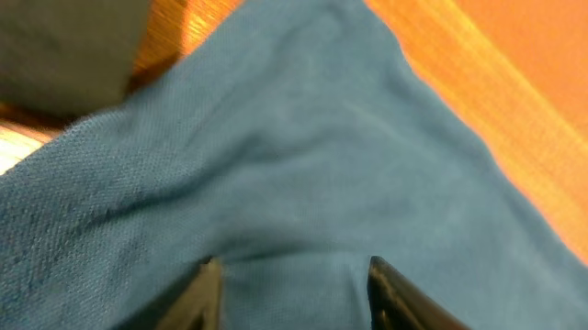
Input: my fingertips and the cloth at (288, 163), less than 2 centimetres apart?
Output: No.
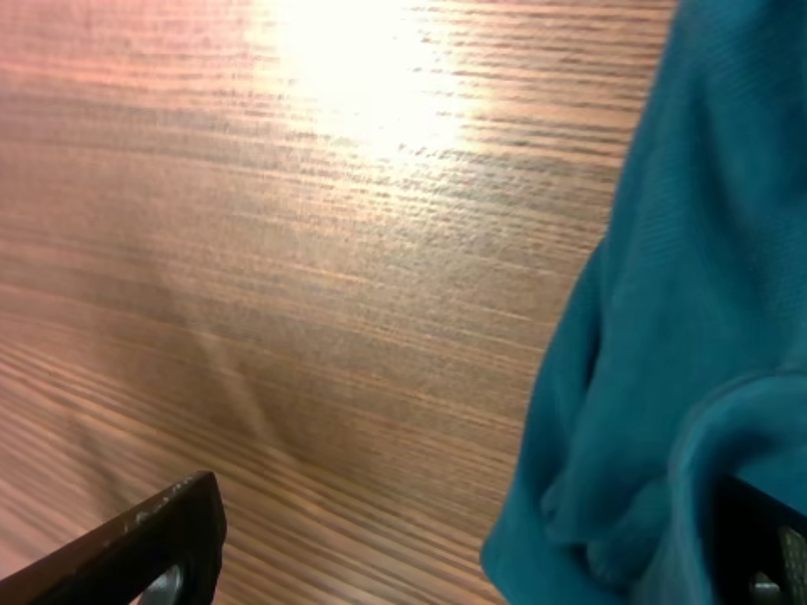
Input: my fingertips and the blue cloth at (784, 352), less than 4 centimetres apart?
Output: No.
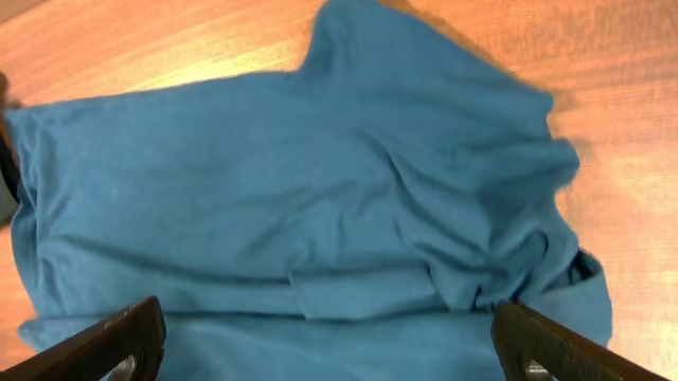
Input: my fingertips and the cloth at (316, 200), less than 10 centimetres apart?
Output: No.
